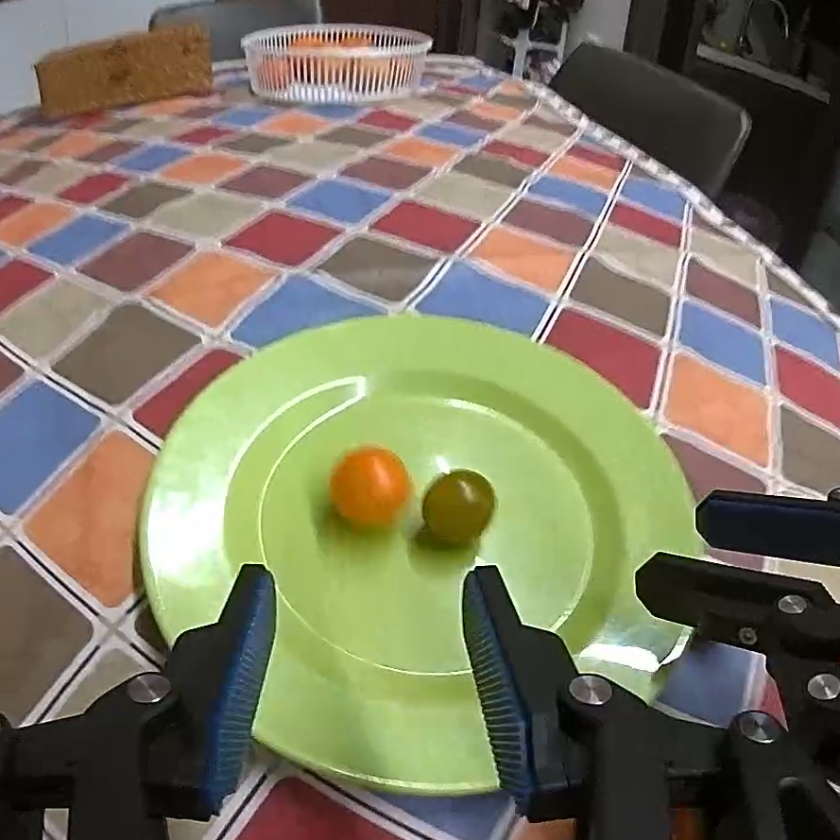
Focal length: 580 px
**Question:** Is the wicker box @ [121, 66] closer to the image's left edge than to its right edge?
**Answer:** yes

**Question:** Scanning the photo from its left edge to its right, does the centre come before or after the wicker box @ [121, 66]?
**Answer:** after

